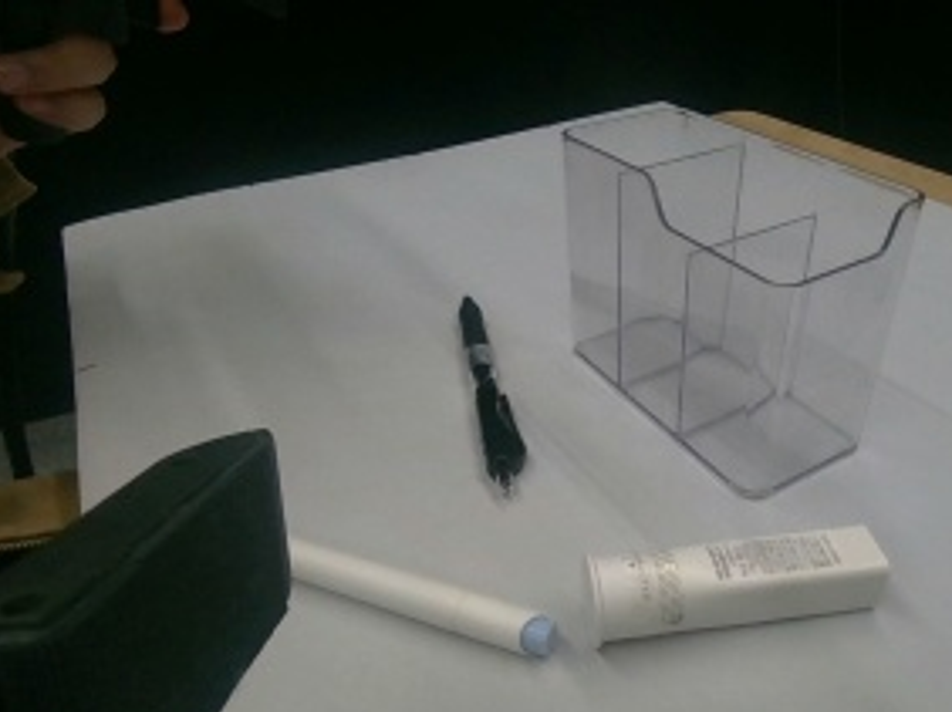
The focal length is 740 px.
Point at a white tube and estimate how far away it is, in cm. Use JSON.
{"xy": [737, 578], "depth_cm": 20.9}
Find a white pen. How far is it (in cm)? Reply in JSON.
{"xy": [416, 595], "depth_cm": 22.1}
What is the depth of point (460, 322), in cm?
36.1
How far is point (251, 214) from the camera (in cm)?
49.6
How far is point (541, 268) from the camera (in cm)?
42.0
